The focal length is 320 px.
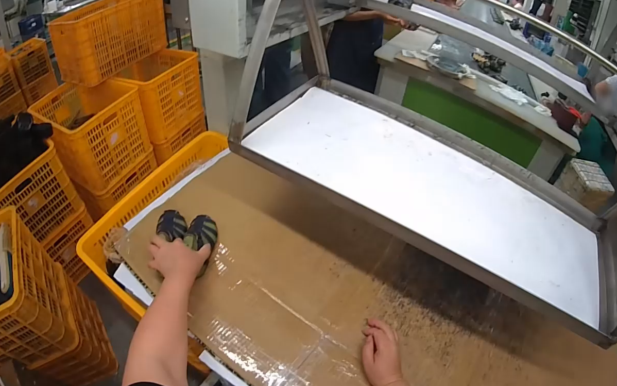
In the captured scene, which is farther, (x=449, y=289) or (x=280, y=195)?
(x=280, y=195)

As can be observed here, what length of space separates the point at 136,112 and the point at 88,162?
1.164ft

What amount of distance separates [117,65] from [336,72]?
4.410 feet

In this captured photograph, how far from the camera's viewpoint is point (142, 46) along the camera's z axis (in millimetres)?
1554

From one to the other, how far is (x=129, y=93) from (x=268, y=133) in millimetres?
1115

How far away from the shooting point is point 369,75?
73.35 inches

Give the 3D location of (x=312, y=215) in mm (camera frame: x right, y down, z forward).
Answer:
(10, 54, 761)

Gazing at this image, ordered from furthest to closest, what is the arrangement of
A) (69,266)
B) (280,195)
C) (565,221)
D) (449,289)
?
(69,266) → (280,195) → (449,289) → (565,221)

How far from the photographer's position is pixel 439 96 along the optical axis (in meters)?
1.728

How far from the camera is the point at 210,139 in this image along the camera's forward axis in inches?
41.44

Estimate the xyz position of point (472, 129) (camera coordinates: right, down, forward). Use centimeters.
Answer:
(97.2, -37.6, 167.4)

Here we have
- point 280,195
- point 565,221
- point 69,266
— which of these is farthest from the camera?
point 69,266

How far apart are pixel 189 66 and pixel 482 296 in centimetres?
178.8

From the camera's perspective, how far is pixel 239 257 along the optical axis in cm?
66.1

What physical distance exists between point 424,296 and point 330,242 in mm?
242

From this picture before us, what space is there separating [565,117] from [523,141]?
1.417 ft

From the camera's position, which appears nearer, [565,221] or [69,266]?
[565,221]

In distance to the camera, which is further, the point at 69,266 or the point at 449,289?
the point at 69,266

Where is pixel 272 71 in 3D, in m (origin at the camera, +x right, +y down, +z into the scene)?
(-0.247, -0.859, 2.121)

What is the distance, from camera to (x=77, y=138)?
114.2 centimetres

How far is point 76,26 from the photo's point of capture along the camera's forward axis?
107.5cm

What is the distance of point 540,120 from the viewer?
5.015 feet

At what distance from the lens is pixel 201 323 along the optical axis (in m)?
0.551
